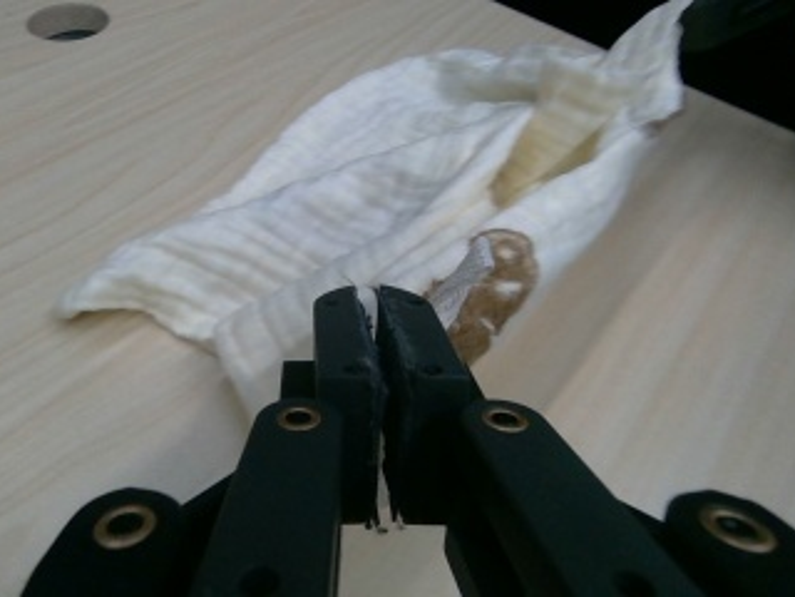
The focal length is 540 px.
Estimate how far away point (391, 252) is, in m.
0.186
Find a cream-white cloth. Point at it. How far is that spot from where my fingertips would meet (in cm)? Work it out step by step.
Where the fingertips would meet: pixel (366, 334), depth: about 11.4 cm
Cream-white cloth: pixel (473, 143), depth: about 23.2 cm
Forward = object depth - fingertip depth = 23.2 - 11.4 = 11.8 cm
Right of the fingertips: about 5.6 cm
Down from the fingertips: about -7.5 cm
Straight-line distance = sqrt(forward^2 + right^2 + down^2) = sqrt(11.8^2 + 5.6^2 + (-7.5)^2) = 15.1 cm
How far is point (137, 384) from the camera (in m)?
0.193
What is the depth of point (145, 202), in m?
0.248
